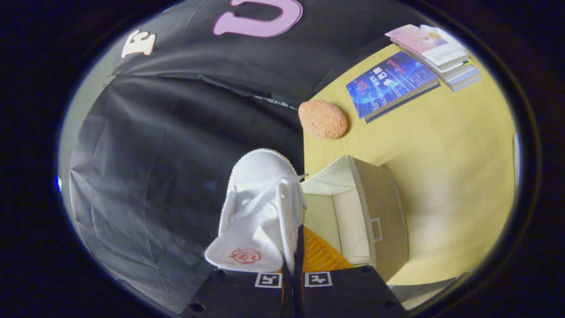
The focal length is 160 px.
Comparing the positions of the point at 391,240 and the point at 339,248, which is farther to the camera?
the point at 339,248

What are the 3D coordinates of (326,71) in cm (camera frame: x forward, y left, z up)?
(63.4, -20.2, 49.2)

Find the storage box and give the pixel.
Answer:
(362, 216)

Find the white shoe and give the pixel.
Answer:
[260,211]

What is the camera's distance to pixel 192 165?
582 millimetres

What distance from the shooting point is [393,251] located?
0.17 m

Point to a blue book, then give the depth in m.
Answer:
(390,83), 0.297 m

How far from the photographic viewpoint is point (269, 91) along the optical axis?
78.6 centimetres

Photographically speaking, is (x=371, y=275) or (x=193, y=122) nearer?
(x=371, y=275)

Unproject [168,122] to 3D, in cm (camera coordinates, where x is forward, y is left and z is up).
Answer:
(57.6, 53.4, 20.2)

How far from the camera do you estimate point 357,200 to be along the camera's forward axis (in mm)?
361

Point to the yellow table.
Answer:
(453, 172)

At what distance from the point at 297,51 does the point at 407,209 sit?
76.0cm

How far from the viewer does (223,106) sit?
708 mm

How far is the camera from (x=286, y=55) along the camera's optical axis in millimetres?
567

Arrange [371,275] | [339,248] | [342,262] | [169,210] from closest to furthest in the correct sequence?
[371,275], [342,262], [339,248], [169,210]

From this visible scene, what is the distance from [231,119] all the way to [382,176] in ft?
2.26

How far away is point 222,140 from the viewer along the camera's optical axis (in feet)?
2.22

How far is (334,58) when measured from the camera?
55.4 cm

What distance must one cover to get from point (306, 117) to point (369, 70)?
287 mm

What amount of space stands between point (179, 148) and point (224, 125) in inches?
9.76
